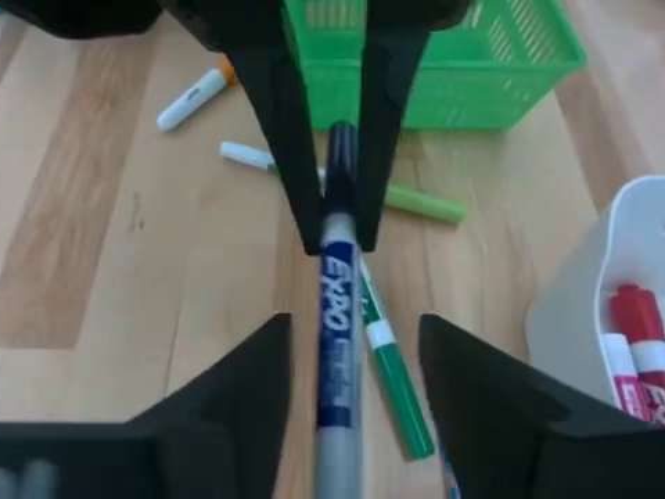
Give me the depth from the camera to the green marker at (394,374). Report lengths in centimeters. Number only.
18.7
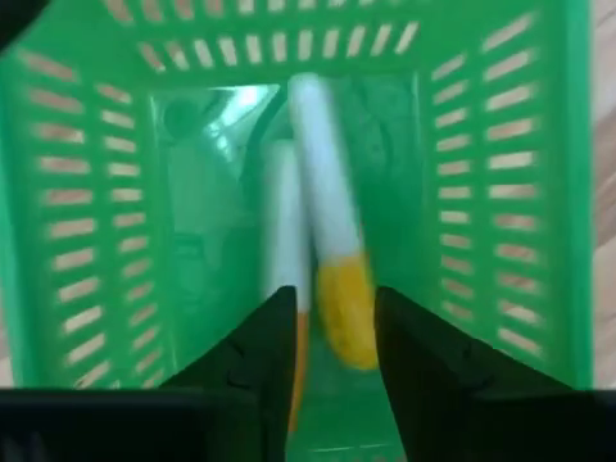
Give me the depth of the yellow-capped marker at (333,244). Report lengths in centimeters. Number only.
11.3
